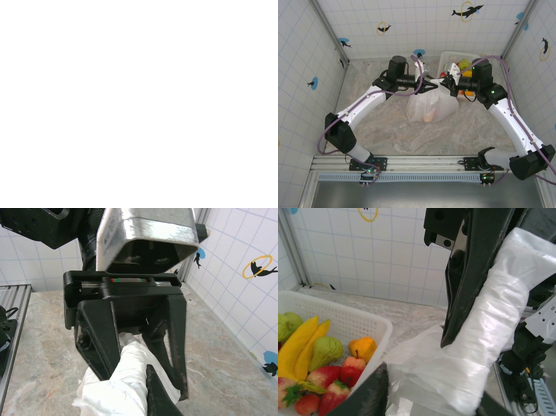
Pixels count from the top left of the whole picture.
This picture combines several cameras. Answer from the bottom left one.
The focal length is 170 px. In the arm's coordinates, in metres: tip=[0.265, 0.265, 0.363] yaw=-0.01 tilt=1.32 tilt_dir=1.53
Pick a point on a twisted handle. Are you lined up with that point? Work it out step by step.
Twisted handle: at (130, 373)
Spot straight below the gripper: (144, 374)
Error right in the image ≈ -0.009 m
Error up in the image ≈ -0.007 m
Image right, in the arm's axes = (cos(yaw), sin(yaw)) = (cos(-0.01), sin(-0.01)) = (1.000, -0.010)
Image up, in the arm's axes = (-sin(yaw), cos(yaw)) = (0.010, 1.000)
Move = error right · image right + error up · image up = -0.009 · (1.000, -0.010) + (-0.007) · (0.010, 1.000) = (-0.009, -0.007) m
New position = tip + move = (0.265, 0.265) + (-0.009, -0.007) = (0.256, 0.258) m
Distance to move = √((-0.009)² + (-0.007)²) = 0.011 m
Lined up (within 0.02 m)? 0.011 < 0.02, so yes
